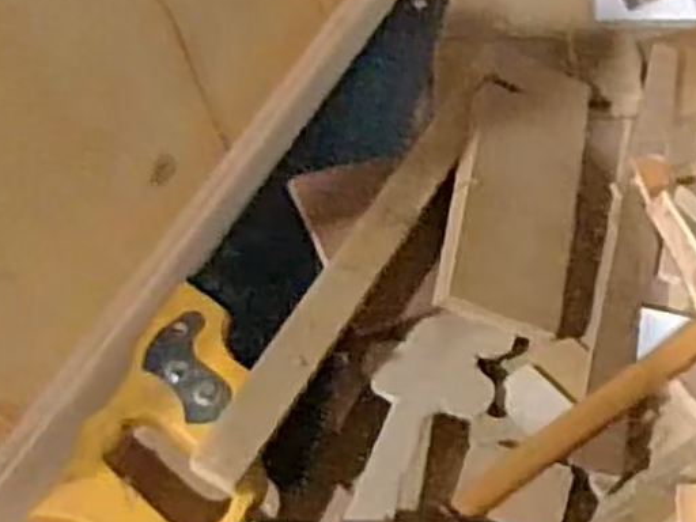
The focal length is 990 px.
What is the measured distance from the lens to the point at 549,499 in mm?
482

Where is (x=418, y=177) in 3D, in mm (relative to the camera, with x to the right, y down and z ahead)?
(41, -46, 560)

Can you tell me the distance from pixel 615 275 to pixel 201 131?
0.811ft

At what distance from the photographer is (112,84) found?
0.505 metres

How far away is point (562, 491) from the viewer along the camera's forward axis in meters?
0.484

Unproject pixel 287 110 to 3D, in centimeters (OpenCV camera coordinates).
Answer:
(-3.3, -8.7, 59.6)

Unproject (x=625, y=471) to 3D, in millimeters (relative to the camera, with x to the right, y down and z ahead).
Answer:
(146, 110, 500)

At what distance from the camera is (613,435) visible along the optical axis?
500mm

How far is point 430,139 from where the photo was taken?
0.570 meters

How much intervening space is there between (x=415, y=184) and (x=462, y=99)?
67 mm

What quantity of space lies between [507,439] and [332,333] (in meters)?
0.108

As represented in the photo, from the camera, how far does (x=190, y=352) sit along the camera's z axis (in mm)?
522

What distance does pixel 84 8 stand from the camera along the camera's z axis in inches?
18.70

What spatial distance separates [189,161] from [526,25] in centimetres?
25.5

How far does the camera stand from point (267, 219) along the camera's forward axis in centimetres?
59.2

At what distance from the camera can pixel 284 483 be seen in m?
0.511
